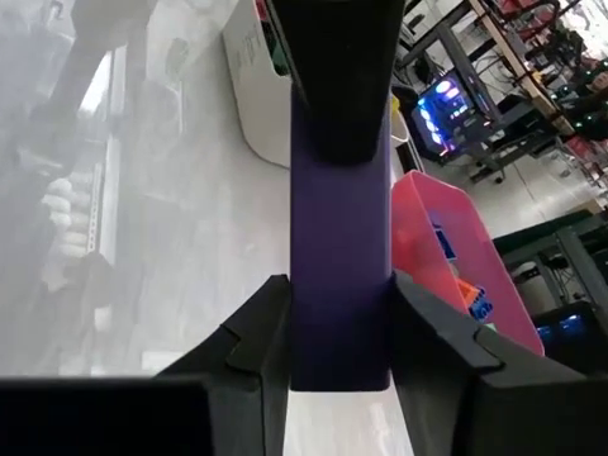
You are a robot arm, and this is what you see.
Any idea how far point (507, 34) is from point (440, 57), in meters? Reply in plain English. Straight-line distance, point (507, 34) to point (440, 57): 0.669 m.
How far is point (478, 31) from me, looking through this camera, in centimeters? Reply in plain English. Relative to the camera, point (478, 31) sits at a depth of 351.5 cm.
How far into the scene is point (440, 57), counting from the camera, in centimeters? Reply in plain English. The z-distance from the camera to point (440, 57) is 382.6 cm.
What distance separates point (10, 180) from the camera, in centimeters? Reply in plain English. Point (10, 180) is at a depth of 20.6 cm.
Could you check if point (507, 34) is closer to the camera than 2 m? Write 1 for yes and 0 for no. 0
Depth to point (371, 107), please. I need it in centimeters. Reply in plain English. Relative to the camera, point (371, 107) sits at a depth of 9.2 cm.
